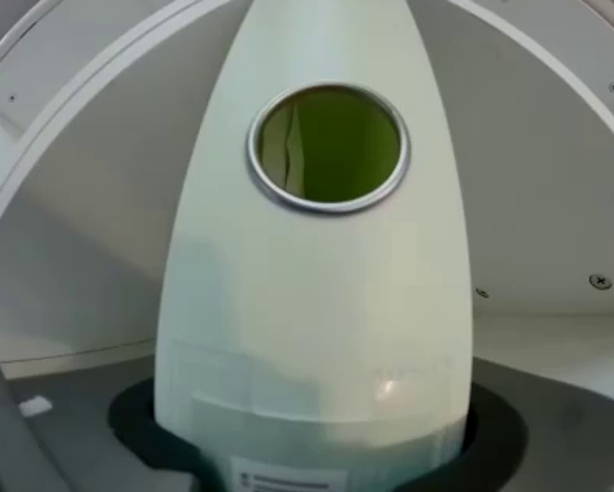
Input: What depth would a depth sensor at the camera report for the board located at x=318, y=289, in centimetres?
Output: 5.6
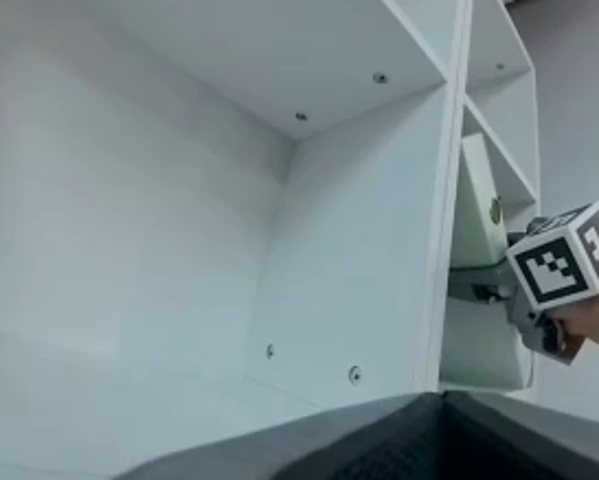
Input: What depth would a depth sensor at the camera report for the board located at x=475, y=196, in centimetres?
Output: 29.3
